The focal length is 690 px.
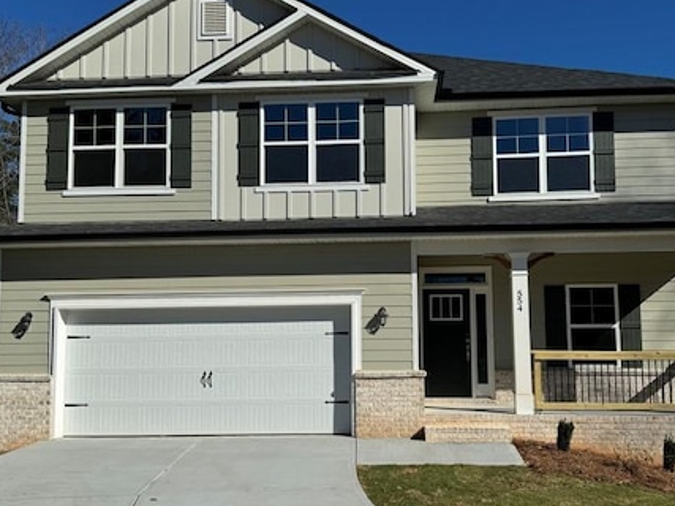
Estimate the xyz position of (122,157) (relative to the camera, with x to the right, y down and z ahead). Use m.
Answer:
(-3.82, -1.69, 12.50)

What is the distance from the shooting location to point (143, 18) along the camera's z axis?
1309 cm

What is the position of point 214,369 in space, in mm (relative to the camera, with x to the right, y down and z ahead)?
(-2071, 1960, 11620)

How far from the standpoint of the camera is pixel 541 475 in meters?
8.66

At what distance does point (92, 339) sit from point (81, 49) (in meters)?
5.30

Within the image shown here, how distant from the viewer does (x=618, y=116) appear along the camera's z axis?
13.0 m

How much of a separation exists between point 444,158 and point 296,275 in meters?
3.85

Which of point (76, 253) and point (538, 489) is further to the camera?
point (76, 253)

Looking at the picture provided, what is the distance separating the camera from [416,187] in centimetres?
1301

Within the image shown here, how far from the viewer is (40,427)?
11393 mm

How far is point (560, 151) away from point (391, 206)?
3.59 meters

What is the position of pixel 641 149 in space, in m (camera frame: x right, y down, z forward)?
(5.71, -1.94, 12.86)

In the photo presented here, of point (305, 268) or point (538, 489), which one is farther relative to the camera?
point (305, 268)

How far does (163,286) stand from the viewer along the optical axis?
38.4 ft

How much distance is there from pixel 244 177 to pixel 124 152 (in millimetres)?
2247

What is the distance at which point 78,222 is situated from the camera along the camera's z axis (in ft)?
40.6

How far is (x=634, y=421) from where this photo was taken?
1064 cm

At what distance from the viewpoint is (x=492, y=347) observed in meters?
13.3

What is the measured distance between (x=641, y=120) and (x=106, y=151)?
32.4 feet

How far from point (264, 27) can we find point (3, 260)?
6.16 meters

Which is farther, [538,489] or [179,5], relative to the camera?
[179,5]
